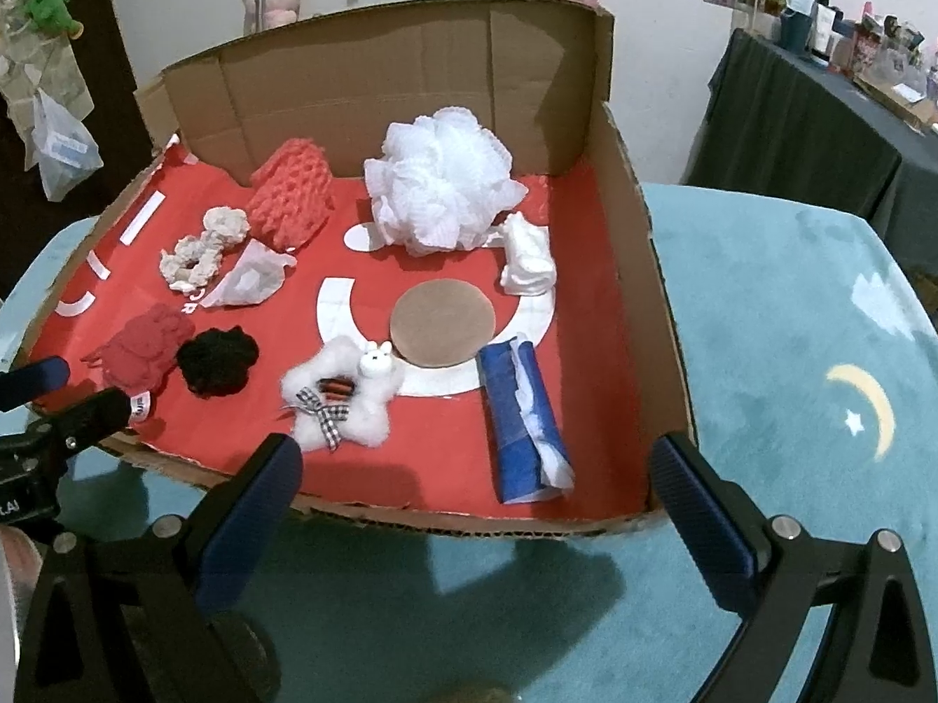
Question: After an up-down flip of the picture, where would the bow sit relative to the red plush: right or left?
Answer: right

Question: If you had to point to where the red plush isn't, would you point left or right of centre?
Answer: right

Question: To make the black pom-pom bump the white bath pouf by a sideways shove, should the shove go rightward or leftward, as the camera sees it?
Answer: rightward

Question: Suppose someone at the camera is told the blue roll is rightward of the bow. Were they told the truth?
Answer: yes

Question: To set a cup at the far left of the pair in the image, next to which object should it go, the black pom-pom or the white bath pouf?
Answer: the black pom-pom

